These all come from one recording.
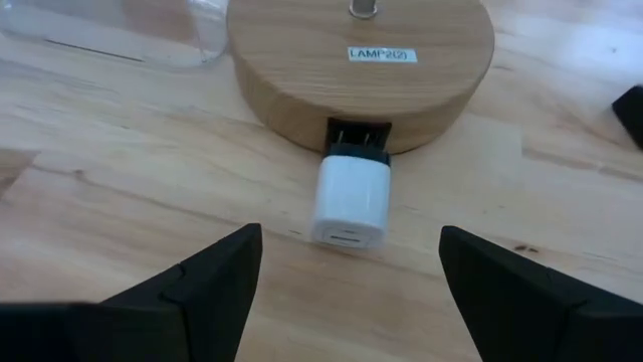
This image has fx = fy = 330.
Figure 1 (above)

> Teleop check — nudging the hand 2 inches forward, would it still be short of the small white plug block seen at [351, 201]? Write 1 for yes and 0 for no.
0
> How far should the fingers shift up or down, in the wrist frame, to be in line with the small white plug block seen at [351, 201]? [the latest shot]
0.2 inches up
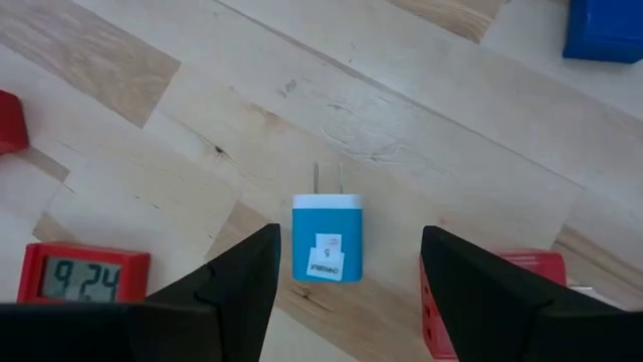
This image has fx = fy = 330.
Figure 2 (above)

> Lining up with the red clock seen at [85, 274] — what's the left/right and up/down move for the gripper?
5.4 inches to the left, 2.1 inches down
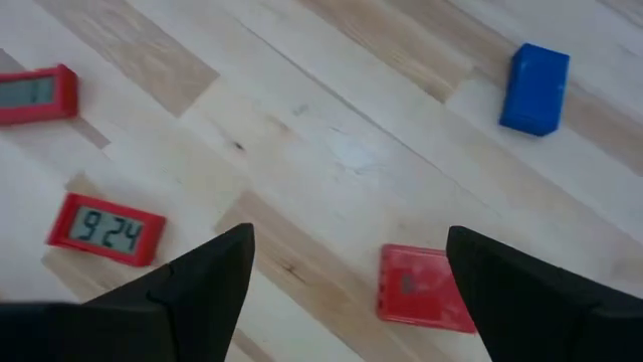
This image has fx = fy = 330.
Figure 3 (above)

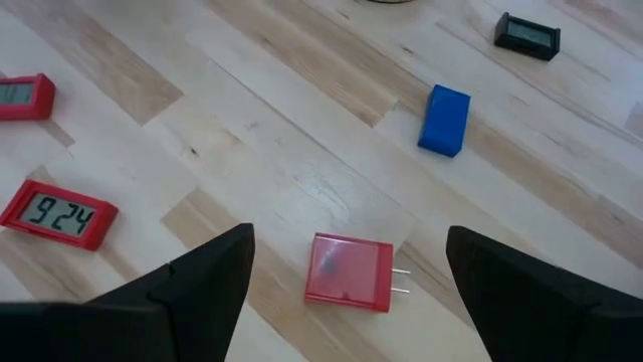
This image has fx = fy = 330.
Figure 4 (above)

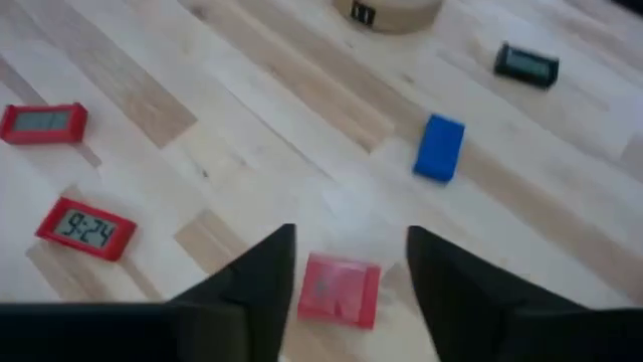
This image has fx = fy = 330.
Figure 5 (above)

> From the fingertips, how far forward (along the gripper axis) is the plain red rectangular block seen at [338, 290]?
about 3.9 inches
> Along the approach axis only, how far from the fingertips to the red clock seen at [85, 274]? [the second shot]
about 2.0 inches
